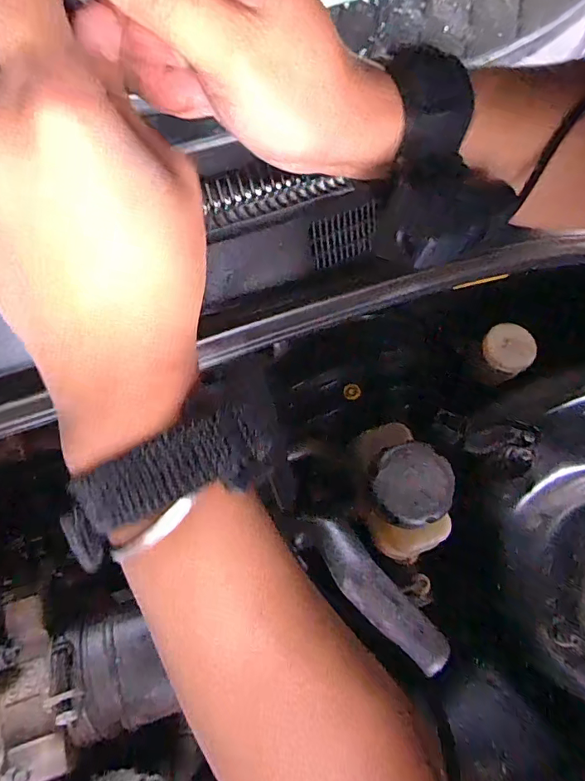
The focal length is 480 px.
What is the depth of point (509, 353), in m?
0.446
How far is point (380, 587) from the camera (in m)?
0.308
